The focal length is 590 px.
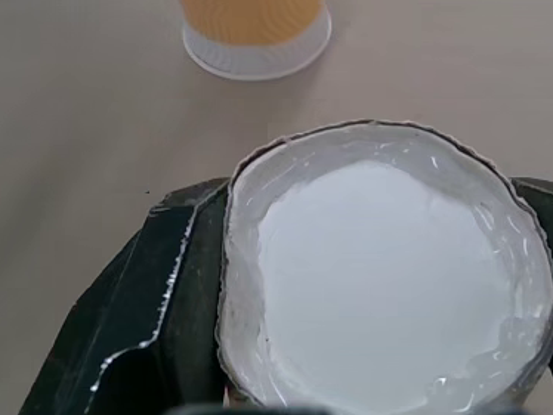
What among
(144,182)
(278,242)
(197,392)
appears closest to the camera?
(197,392)

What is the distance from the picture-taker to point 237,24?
242mm

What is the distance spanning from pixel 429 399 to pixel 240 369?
2.5cm

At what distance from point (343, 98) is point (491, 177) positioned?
16.1cm

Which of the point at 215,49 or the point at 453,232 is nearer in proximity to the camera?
the point at 453,232

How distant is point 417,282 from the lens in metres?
0.09

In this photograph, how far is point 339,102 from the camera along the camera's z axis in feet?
0.80

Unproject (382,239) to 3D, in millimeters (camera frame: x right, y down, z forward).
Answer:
(17, 5, 90)

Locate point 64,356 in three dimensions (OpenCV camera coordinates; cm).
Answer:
(-2.2, 1.6, 6.4)

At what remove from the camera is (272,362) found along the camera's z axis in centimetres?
8.0

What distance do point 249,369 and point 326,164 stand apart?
38mm

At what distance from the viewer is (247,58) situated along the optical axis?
0.25 metres

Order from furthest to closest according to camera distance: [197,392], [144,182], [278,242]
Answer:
1. [144,182]
2. [278,242]
3. [197,392]

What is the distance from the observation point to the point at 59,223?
21.8cm

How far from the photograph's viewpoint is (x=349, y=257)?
8.9 centimetres

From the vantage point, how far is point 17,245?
0.21m

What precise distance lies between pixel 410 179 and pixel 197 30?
184mm

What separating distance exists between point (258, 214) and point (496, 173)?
0.04m

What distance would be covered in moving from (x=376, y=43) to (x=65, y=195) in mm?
149

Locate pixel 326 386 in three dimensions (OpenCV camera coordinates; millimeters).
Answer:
(7, 23, 78)

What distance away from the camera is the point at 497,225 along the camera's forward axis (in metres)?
0.09

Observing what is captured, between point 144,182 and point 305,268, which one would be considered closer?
point 305,268

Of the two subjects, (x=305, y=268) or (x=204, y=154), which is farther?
(x=204, y=154)
